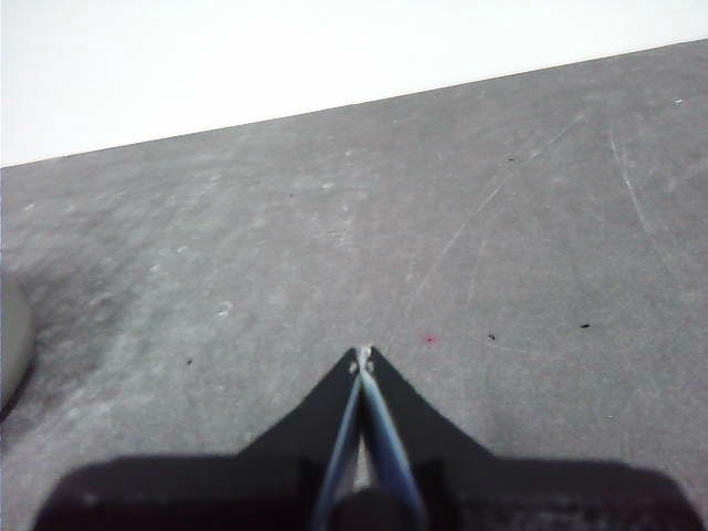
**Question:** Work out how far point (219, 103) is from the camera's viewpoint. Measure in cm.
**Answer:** 77.2

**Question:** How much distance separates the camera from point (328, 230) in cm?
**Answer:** 44.3

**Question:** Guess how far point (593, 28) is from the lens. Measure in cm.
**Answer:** 69.0

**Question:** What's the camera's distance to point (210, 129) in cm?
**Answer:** 78.5

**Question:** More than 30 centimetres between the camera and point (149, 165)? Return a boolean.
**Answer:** True

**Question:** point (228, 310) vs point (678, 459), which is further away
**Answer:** point (228, 310)

